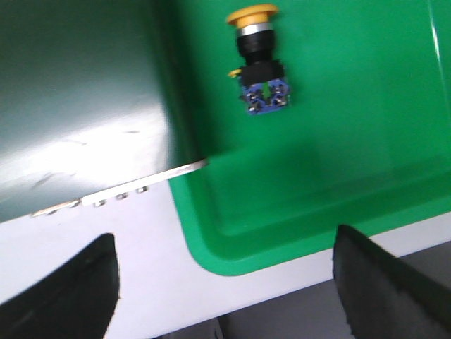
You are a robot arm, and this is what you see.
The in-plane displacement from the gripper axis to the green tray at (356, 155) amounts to 108 mm to the right and 28 mm down.
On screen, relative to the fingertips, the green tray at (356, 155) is higher.
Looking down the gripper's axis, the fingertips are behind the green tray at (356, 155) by 182 mm.
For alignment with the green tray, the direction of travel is right.
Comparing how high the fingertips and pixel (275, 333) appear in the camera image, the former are higher.
